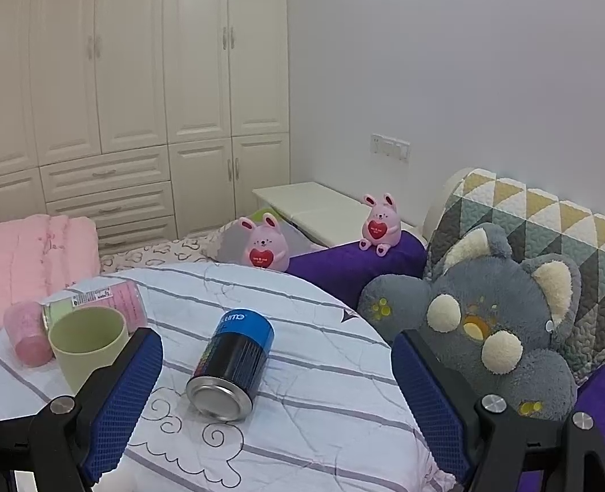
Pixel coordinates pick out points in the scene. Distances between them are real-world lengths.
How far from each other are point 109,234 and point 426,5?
2014 millimetres

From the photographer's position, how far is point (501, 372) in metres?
0.614

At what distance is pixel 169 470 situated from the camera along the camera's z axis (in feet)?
0.799

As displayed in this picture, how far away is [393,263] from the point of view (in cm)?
95.6

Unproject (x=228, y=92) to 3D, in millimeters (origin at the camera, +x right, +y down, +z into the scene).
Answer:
(-432, -920, 1944)

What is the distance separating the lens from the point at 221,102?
1944 mm

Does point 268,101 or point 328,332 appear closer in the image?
point 328,332

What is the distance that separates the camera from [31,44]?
1248mm

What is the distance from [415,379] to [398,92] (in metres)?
1.451

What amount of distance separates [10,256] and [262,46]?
5.918 feet

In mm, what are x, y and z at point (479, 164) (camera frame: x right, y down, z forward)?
(610, -274, 1075)

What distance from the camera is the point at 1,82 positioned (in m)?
1.234

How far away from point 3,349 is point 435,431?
520mm

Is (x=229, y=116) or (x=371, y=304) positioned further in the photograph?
(x=229, y=116)

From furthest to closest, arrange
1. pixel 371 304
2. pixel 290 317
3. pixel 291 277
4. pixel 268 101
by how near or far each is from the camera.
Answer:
pixel 268 101 > pixel 371 304 > pixel 291 277 > pixel 290 317

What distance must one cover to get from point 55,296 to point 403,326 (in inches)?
29.81

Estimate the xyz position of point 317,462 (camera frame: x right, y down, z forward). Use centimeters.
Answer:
(1.6, 18.7, 26.5)

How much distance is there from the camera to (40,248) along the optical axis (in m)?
1.022

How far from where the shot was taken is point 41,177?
1559mm

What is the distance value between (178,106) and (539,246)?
6.170 ft

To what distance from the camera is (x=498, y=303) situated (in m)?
0.680

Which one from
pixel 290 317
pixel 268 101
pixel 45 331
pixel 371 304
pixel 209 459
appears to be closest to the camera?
pixel 209 459

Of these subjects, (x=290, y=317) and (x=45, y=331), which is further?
(x=290, y=317)
